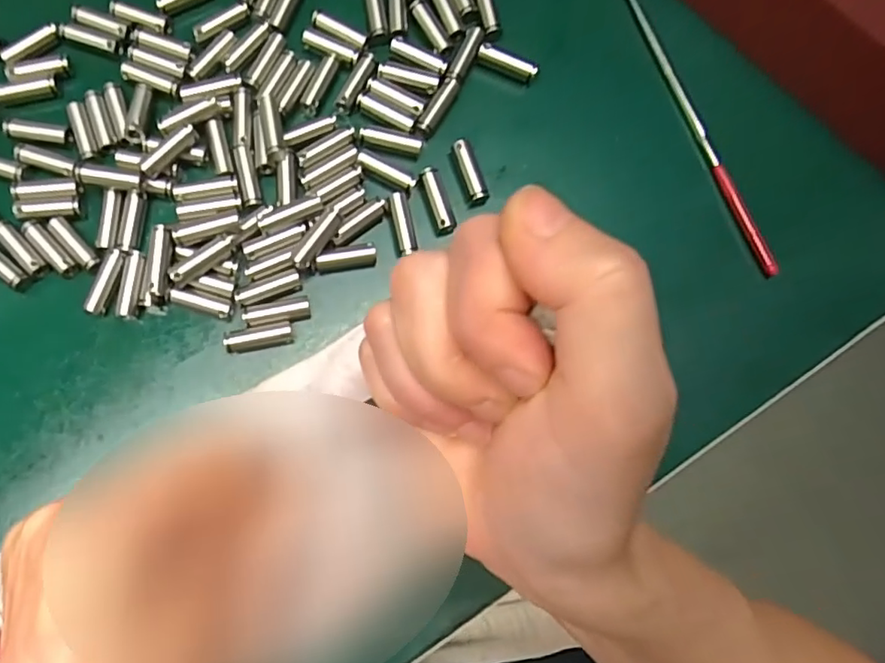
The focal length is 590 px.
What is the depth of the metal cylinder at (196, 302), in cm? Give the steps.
Edges: (169, 292), (231, 312)
Physical size: about 2.4 cm
Size in the image = sqrt((231 - 169)^2 + (312 - 292)^2) = 65 px
Distance from the camera = focal length * physical size / size in the image = 590 * 2.4 / 65 = 21.8 cm
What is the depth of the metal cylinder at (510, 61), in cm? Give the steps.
Edges: (478, 50), (536, 76)
Physical size: about 2.6 cm
Size in the image = sqrt((536 - 478)^2 + (76 - 50)^2) = 64 px
Distance from the camera = focal length * physical size / size in the image = 590 * 2.6 / 64 = 24.0 cm
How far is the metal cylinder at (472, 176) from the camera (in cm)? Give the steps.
Edges: (458, 139), (481, 204)
Physical size: about 2.7 cm
Size in the image = sqrt((481 - 458)^2 + (204 - 139)^2) = 69 px
Distance from the camera = focal length * physical size / size in the image = 590 * 2.7 / 69 = 23.1 cm
